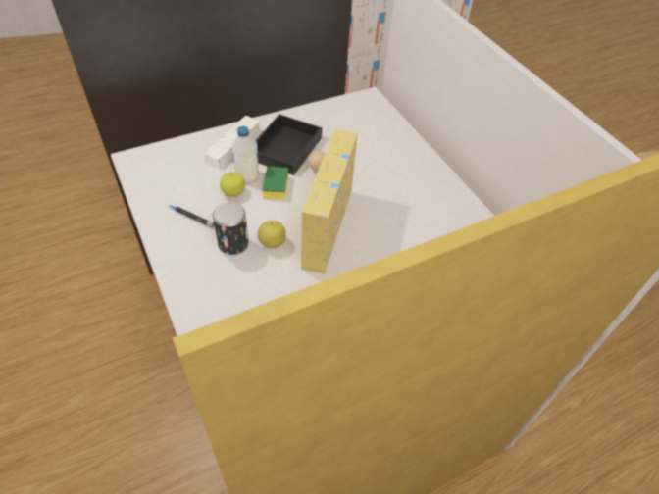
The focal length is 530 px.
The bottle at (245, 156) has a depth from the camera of 1.3 m.
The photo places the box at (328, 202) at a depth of 1.1 m.
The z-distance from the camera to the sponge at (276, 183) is 1.4 m.
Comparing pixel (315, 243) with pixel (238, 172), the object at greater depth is pixel (238, 172).
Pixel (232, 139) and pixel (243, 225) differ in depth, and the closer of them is pixel (243, 225).
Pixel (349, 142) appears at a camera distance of 1.2 m.
